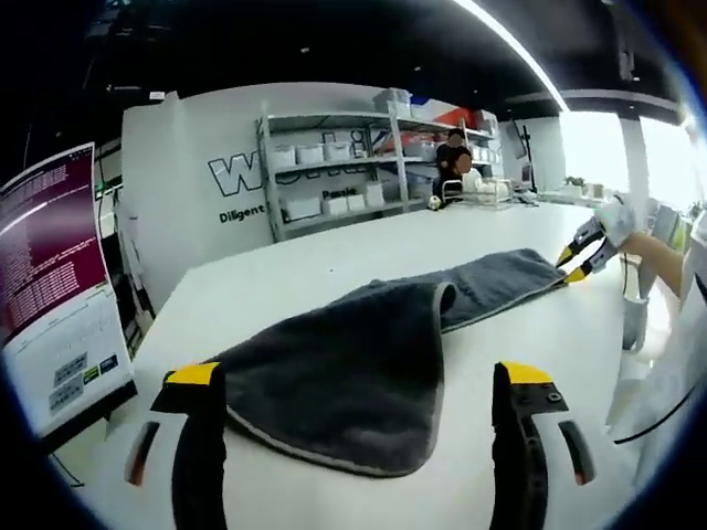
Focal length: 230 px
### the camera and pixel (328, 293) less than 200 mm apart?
no

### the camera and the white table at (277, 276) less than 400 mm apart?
no

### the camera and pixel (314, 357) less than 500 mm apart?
yes

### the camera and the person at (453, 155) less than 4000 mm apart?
yes

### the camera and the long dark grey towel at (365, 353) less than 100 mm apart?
no

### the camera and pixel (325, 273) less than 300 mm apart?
no

